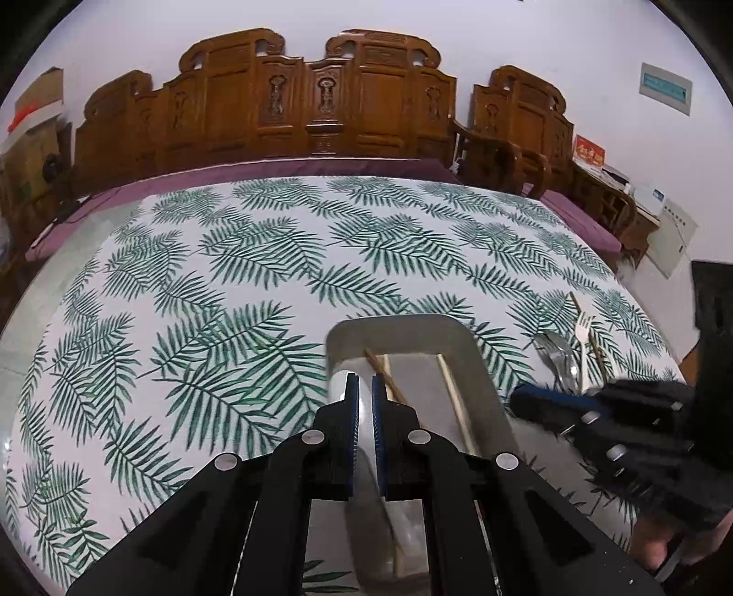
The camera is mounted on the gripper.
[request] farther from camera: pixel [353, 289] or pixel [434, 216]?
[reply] Pixel [434, 216]
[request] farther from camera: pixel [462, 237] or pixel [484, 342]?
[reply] Pixel [462, 237]
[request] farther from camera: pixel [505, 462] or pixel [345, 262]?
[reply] Pixel [345, 262]
